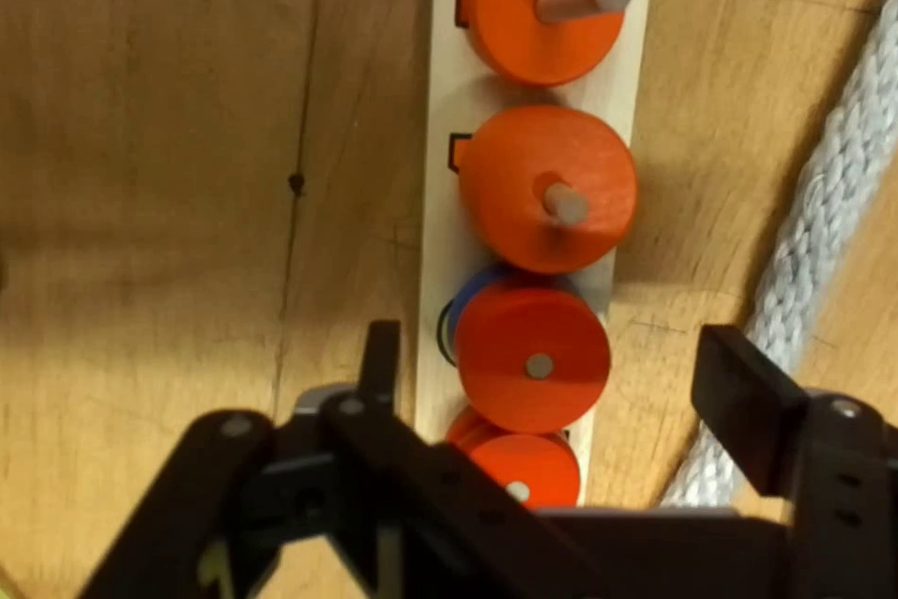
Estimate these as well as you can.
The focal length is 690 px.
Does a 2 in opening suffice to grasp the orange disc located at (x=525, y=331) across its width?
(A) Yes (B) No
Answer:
(A)
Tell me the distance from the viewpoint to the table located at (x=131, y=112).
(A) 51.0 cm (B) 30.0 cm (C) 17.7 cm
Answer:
(C)
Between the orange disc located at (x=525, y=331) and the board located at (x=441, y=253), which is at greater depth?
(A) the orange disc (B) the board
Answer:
(B)
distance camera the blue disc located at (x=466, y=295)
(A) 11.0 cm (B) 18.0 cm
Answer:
(B)
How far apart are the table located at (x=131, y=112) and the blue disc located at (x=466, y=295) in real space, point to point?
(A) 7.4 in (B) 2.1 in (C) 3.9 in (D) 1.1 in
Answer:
(C)
